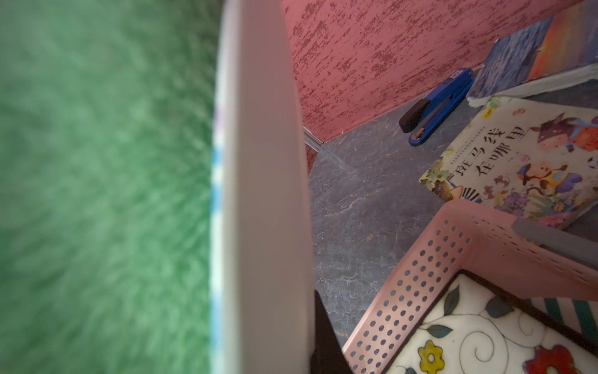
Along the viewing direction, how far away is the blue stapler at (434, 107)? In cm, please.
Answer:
Around 41.1 centimetres.
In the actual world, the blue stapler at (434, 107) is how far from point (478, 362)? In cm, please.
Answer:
37.8 centimetres or so.
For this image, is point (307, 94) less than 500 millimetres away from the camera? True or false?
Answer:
false
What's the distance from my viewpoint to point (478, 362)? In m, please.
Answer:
Maybe 0.199 metres.
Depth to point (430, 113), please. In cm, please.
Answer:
Estimated at 42.4 centimetres.
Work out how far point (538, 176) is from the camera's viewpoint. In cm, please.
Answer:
It's about 25.5 centimetres away.
